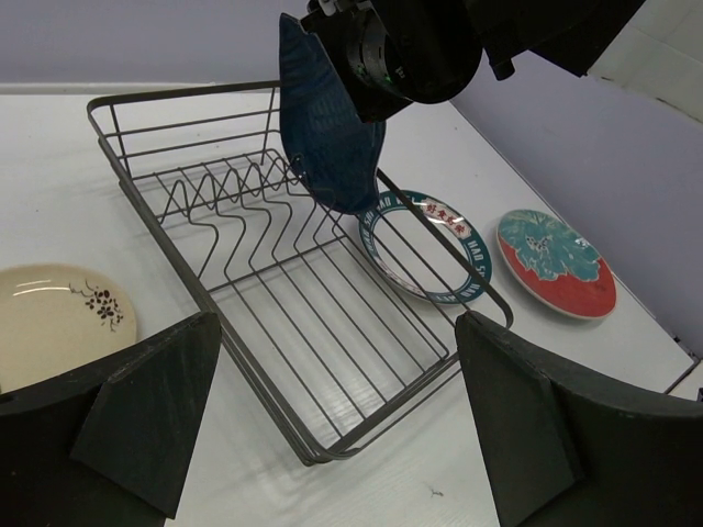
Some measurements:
[INFO] dist the dark blue plate at (x=330, y=132) to the spot at (x=289, y=511): 35.4 centimetres.
[INFO] depth to the spot at (x=650, y=406): 6.4 centimetres.
[INFO] tines pixel: (x=243, y=192)
[INFO] red plate pixel: (x=555, y=264)
[INFO] lens-to-spot at (x=105, y=118) distance: 54.7 centimetres.
